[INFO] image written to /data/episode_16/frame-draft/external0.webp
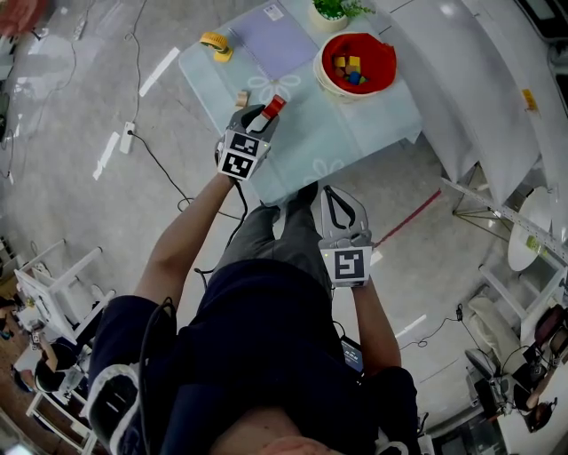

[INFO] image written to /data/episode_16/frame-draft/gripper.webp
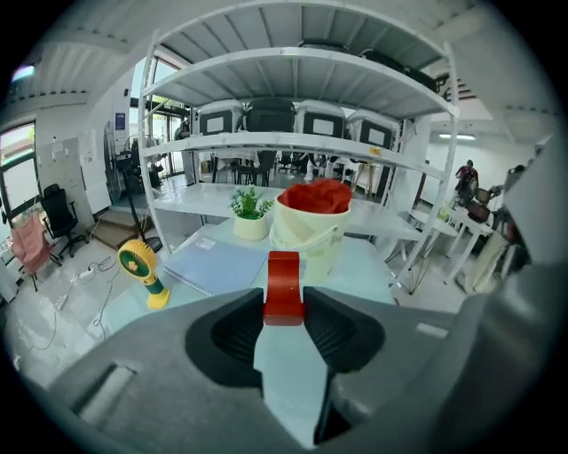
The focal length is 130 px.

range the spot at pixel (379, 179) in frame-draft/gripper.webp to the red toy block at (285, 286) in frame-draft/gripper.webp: 370.8 centimeters
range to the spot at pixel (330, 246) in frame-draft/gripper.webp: 27.2 centimeters
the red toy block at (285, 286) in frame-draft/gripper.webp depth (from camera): 10.9 centimeters
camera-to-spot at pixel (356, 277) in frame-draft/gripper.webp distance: 33.9 centimeters
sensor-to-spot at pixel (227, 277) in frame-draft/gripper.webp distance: 31.0 centimeters
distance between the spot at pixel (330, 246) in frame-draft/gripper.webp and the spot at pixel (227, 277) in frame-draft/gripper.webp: 25.9 centimeters
